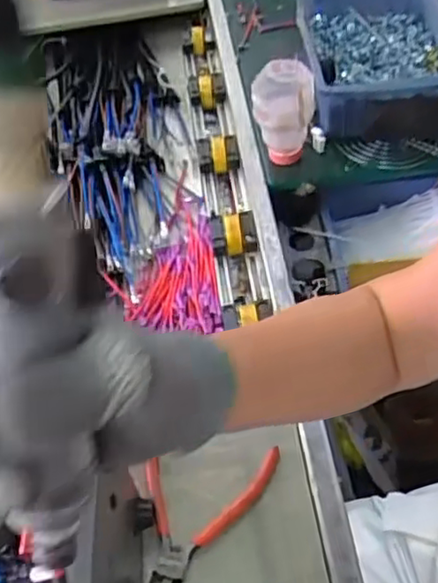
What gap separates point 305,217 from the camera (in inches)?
29.39

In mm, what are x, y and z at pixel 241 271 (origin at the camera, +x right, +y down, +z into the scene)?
(27, -24, 756)

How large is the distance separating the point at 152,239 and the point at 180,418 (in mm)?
539

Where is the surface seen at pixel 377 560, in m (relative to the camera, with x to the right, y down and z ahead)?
(0.144, 0.244, 0.577)

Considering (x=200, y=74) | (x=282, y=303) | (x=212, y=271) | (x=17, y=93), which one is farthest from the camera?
(x=200, y=74)

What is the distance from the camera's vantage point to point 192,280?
745mm

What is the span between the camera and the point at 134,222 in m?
0.828

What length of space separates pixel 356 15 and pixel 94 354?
2.625 ft

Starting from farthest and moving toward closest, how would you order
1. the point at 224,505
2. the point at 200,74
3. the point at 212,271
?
the point at 200,74 > the point at 212,271 > the point at 224,505

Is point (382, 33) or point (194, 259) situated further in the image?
point (382, 33)

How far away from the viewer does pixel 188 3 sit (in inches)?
42.30

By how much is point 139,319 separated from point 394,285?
0.373 metres

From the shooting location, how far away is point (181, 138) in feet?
2.991

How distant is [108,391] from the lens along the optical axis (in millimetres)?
212

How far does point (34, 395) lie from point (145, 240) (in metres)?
0.614

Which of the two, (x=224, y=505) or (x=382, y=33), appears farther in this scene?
(x=382, y=33)

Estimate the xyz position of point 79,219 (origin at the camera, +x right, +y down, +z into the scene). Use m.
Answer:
(-0.182, -0.094, 0.835)

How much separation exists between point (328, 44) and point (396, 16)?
120mm

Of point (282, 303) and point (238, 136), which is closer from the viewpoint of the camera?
point (282, 303)

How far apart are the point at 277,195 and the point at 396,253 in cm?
15.8

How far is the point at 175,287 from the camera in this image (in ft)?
2.451

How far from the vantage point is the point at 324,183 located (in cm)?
75.6

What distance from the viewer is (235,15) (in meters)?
1.028
